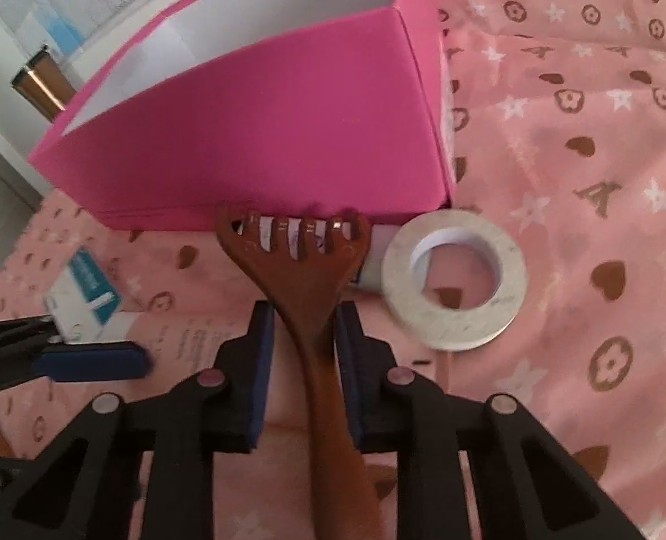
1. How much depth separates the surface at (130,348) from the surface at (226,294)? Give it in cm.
Around 5.6 cm, I think.
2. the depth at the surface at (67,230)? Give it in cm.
Estimated at 31.3 cm.
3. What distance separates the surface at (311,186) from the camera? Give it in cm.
Around 14.5 cm.
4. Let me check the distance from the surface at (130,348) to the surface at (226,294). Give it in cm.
Close to 6.6 cm.
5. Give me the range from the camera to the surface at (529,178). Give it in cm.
Roughly 14.6 cm.
